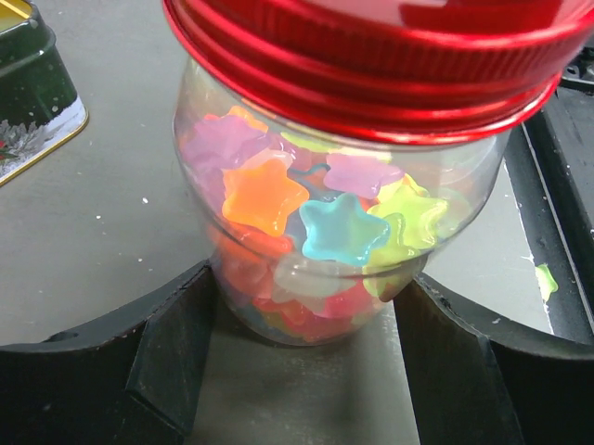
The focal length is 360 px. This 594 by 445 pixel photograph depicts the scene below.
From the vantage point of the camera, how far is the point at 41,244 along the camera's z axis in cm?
14.9

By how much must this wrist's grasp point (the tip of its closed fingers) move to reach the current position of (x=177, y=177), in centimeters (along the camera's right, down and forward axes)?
(-6.1, -4.1, 2.7)

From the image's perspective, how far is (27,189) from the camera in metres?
0.161

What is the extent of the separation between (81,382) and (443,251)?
0.159 m

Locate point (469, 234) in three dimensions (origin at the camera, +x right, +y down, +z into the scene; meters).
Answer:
(0.086, 0.006, 0.186)

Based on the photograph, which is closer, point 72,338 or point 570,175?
point 72,338

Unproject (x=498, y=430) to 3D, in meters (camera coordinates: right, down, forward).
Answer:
(0.038, 0.040, 0.069)

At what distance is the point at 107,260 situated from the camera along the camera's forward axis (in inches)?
5.90

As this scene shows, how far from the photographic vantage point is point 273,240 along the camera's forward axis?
85 mm

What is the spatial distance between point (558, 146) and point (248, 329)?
0.226 metres

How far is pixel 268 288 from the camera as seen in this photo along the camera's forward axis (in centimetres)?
10.2

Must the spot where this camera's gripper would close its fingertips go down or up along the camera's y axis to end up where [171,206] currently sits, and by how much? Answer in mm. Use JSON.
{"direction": "up", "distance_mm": 27}

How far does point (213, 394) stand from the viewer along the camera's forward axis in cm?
13.1

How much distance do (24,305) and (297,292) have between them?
11.2 cm

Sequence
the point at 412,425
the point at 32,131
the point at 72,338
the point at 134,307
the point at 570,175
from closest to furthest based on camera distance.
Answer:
the point at 72,338, the point at 134,307, the point at 412,425, the point at 32,131, the point at 570,175

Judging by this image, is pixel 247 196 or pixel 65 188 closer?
pixel 247 196

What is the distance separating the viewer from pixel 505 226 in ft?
0.630

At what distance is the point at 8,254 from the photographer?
14.5 centimetres

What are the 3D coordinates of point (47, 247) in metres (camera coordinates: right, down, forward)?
(-0.105, 0.010, 0.149)

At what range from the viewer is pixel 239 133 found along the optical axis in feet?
0.269

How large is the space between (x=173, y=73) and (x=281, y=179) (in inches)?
6.71

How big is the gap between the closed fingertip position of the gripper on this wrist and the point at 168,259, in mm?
58

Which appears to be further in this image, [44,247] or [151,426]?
[44,247]

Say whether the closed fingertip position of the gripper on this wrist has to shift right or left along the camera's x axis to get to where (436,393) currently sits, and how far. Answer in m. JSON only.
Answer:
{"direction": "right", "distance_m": 0.036}

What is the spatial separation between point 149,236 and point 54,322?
0.047 m

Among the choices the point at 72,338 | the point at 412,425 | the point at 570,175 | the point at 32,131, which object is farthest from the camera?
the point at 570,175
